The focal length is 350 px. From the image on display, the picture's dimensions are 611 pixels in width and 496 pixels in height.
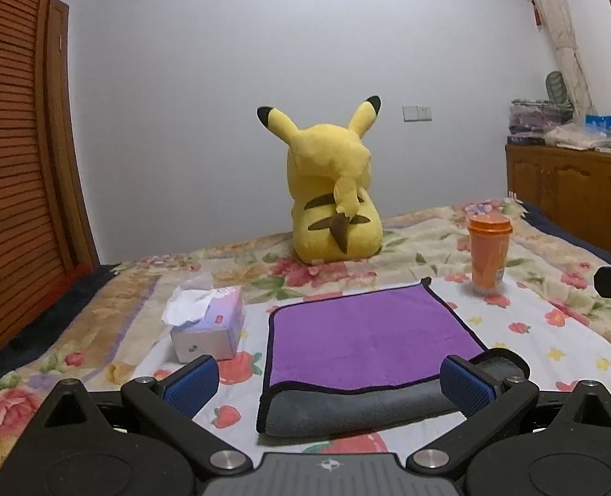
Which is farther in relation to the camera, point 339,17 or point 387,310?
point 339,17

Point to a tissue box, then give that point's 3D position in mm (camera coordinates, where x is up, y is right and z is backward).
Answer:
[209, 324], at (-105, -137, -464)

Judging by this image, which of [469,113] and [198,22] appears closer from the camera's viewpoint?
[198,22]

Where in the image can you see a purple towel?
(366, 333)

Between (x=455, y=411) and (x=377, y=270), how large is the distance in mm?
469

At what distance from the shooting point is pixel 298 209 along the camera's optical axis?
2.944ft

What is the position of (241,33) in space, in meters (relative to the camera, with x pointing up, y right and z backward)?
(1.160, -0.362, -1.567)

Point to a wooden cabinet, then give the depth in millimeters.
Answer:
(606, 195), 1047 millimeters

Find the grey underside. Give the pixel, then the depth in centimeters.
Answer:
[357,409], 31.2 centimeters

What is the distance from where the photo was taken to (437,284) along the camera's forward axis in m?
0.621

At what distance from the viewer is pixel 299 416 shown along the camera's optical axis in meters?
0.306

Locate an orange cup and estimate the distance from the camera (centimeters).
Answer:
(488, 255), 52.1 centimeters

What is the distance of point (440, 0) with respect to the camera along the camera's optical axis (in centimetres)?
155.2

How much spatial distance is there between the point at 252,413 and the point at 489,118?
2055mm

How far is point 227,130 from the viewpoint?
1.709 m

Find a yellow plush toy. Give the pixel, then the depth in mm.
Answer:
[333, 199], 832 mm

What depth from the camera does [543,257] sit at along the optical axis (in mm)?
708

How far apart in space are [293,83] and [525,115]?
131.0cm

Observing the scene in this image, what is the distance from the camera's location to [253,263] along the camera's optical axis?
967 millimetres

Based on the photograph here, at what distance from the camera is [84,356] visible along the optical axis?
0.510 m

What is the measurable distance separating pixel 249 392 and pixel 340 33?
1826 mm

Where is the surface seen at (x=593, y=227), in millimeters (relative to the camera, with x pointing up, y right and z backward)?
(128, 1300, -1160)

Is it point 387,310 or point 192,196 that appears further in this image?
point 192,196
